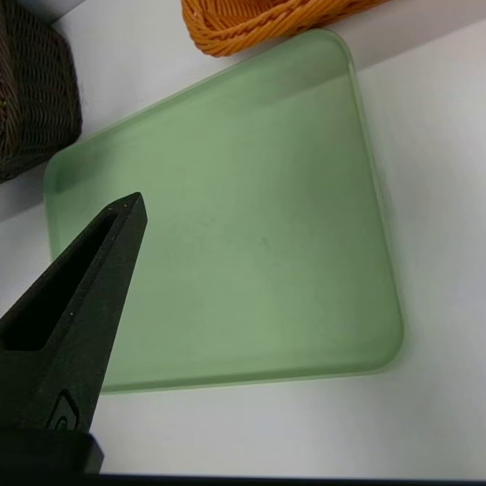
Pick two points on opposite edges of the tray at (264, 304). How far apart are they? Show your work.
Actual size ≈ 27.3 cm
Opposite edges: (189, 88), (244, 381)
Size in the image = sqrt((244 - 189)^2 + (381 - 88)^2) = 298 px
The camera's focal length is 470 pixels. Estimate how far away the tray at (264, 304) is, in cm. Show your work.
Depth = focal length * actual size / size in the image = 470 * 27.3 / 298 = 43.1 cm
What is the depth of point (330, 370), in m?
0.36
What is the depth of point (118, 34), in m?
0.50
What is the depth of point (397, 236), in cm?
34.0
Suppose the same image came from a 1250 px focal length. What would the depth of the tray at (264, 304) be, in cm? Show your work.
Depth = focal length * actual size / size in the image = 1250 * 27.3 / 298 = 114.5 cm
